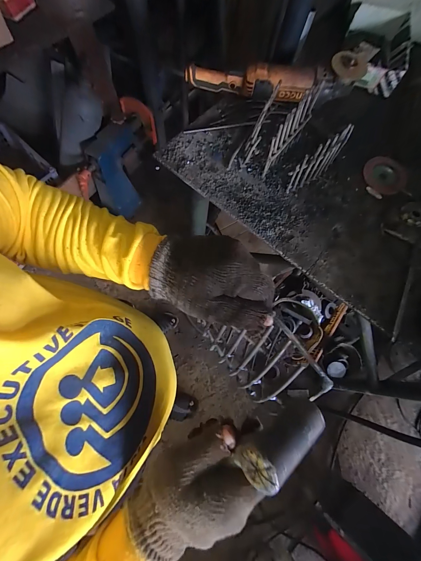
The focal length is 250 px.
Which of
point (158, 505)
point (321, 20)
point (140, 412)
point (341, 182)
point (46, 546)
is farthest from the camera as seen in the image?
point (321, 20)

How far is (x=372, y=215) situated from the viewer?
52.2cm

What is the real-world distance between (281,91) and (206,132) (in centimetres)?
19.1

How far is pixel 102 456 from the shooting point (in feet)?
0.741

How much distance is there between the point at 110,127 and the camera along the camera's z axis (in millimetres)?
1112

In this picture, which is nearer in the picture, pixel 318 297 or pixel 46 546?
pixel 46 546

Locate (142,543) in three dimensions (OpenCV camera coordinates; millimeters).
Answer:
(-57, 220, 210)

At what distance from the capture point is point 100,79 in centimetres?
104.9

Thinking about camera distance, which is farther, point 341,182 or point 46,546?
point 341,182

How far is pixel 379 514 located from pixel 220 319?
4.377ft

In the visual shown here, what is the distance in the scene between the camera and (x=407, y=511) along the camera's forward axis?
1.083m

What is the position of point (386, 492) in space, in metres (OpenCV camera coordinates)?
(0.770, 0.928, 1.099)

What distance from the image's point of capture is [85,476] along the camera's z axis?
20.7 centimetres

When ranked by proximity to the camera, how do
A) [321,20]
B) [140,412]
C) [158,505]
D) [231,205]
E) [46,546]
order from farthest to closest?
[321,20]
[231,205]
[140,412]
[158,505]
[46,546]

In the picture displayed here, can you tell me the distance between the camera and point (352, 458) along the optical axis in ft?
3.711

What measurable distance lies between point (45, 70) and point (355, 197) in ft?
4.489

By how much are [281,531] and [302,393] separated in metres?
0.549

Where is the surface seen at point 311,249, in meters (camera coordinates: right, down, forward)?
(0.194, -0.060, 0.486)

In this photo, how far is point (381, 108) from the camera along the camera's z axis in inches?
25.10

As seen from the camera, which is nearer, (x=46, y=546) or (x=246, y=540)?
(x=46, y=546)

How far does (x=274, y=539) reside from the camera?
1025mm

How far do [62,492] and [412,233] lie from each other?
0.660 m

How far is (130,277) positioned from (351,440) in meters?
1.367
